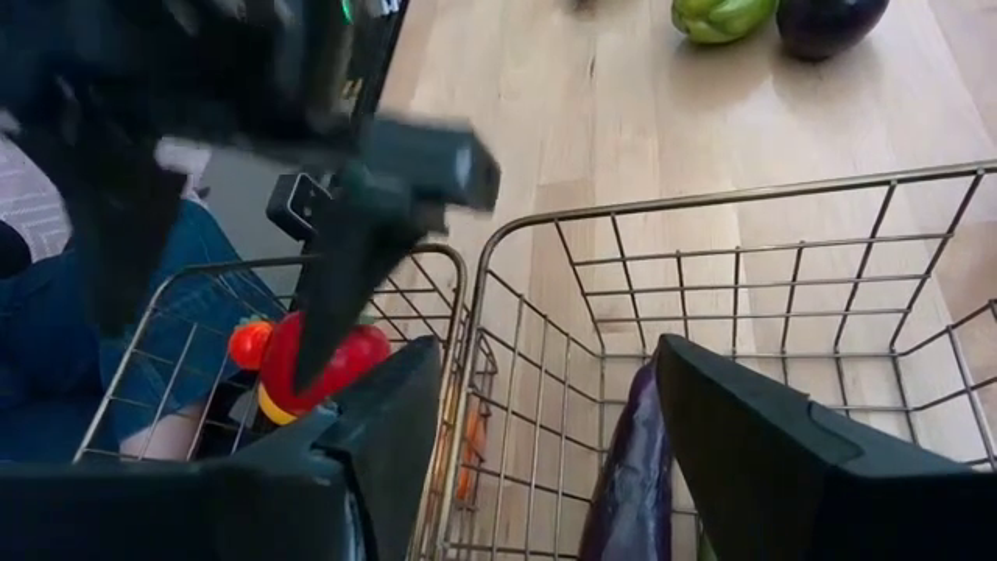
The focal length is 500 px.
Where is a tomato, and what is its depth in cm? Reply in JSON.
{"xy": [251, 335], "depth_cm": 33.6}
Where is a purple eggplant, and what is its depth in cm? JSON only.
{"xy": [628, 522], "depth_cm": 23.5}
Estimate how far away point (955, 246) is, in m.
0.274
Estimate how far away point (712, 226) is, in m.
0.333
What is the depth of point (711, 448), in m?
0.082
